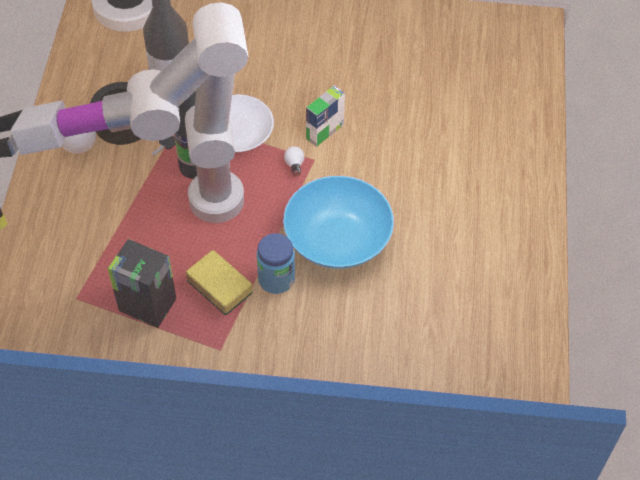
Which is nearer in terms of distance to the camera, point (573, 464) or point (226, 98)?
point (573, 464)

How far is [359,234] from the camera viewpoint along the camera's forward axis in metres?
2.023

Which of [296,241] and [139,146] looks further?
[139,146]

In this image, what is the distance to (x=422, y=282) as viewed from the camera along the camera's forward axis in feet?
6.483

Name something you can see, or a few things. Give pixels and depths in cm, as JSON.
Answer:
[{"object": "bowl", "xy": [338, 221], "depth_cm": 203.8}, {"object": "jar", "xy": [276, 263], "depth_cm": 188.1}]

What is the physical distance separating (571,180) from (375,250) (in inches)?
52.72

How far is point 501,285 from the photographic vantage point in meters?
1.974

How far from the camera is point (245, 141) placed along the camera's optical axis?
6.993 feet

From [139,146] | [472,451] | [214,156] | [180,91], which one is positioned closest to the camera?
[472,451]

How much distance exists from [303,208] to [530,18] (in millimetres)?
645

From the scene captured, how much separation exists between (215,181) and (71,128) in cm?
28.0

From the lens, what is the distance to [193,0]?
7.646 ft

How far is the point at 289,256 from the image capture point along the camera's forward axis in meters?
1.886

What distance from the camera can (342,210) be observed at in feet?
6.714

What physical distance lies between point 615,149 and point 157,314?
1749 millimetres

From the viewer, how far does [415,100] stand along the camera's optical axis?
219.5 centimetres

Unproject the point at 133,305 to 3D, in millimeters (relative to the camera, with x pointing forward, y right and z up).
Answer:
(1894, -297, -104)

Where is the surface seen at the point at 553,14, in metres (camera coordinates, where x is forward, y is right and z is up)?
(2.319, 0.456, 0.440)
